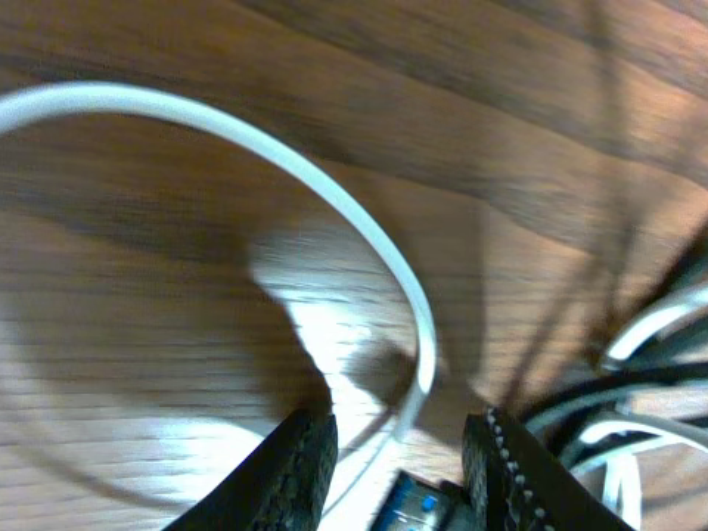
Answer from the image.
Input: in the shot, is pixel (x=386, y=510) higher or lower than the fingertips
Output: In the shot, pixel (x=386, y=510) appears lower than the fingertips.
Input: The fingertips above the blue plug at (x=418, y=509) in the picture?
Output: Yes.
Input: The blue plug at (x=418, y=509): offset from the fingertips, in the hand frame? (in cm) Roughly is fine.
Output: Travel 1 cm to the right, 3 cm down and 1 cm forward.
